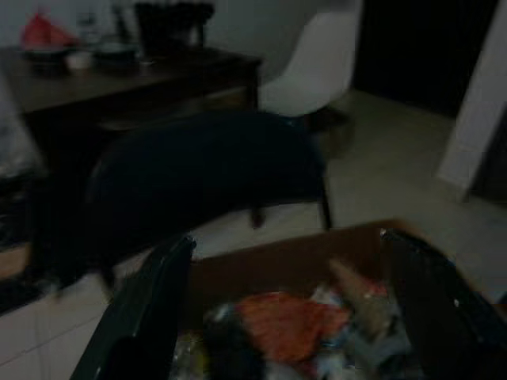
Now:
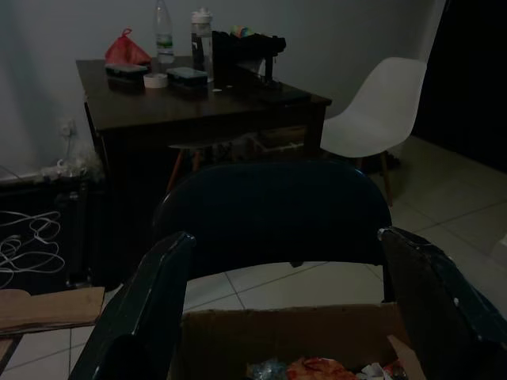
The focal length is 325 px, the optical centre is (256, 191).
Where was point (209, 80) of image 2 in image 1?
[138, 53]
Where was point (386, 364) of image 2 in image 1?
[332, 283]
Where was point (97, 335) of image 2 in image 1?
on the gripper
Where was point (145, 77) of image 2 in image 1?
[67, 57]
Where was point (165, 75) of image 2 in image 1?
[89, 53]
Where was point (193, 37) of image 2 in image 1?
[113, 10]
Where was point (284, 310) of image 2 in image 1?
[229, 253]
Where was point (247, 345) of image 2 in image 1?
[200, 291]
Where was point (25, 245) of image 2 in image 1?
out of view
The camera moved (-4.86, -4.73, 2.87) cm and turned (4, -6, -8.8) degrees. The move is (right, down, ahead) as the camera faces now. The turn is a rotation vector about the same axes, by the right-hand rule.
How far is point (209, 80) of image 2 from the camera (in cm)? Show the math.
In image 1: (138, 53)
Lens distortion: small
Corrected for the turn = (138, 53) rotated by (-4, 6, 8.8) degrees = (197, 70)
Disparity in x = 197 - 209 = -12 px
Pixels from centre = 197 - 256 = -59 px
Depth = (focal length * move right - pixels from centre * move ahead) / disparity = (325 * (-4.86) - (-59) * 2.87) / (-12) = (-1579.5 - (-169.33)) / (-12) = -1410.17 / (-12) = 117.5 cm
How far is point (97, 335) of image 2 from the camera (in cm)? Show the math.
In image 1: it moves with the camera, so can't triangulate
Depth ≈ 6.3 cm
